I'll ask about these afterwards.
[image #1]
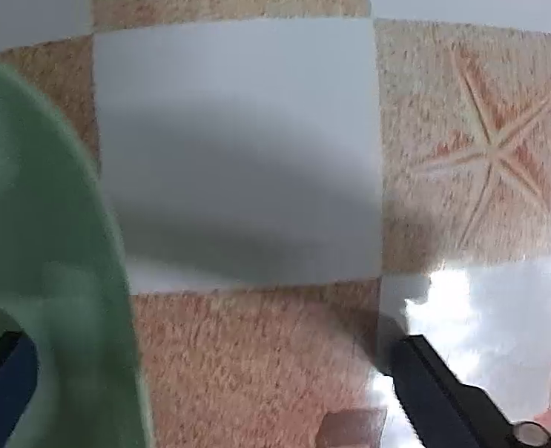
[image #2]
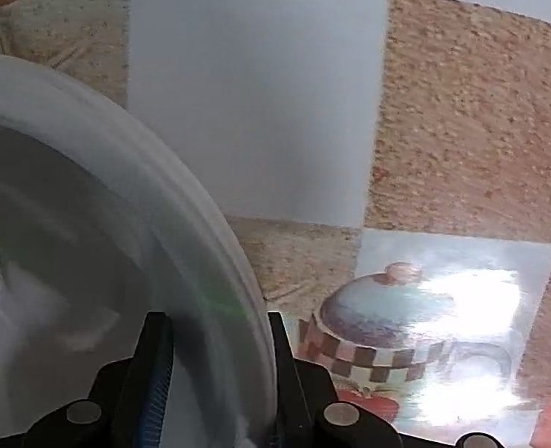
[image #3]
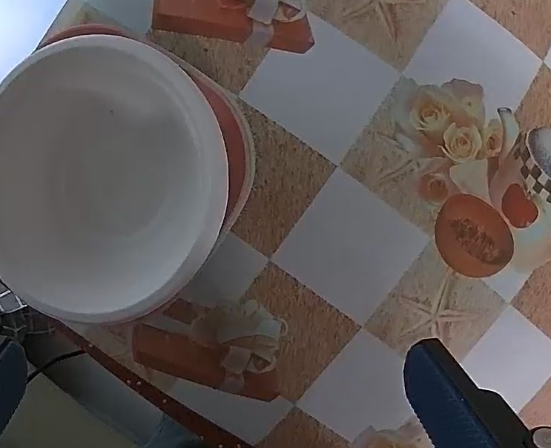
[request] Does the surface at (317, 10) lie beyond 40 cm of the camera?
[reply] no
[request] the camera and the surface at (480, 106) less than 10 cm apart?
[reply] no
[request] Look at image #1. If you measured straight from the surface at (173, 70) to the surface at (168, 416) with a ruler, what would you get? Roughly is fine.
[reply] ~11 cm
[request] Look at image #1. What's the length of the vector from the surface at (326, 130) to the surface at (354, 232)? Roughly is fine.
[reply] The distance is about 3 cm.
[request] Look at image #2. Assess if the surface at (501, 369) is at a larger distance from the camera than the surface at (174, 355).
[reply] yes
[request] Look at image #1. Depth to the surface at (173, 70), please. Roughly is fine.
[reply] Close to 12 cm.
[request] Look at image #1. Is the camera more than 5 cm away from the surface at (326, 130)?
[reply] yes
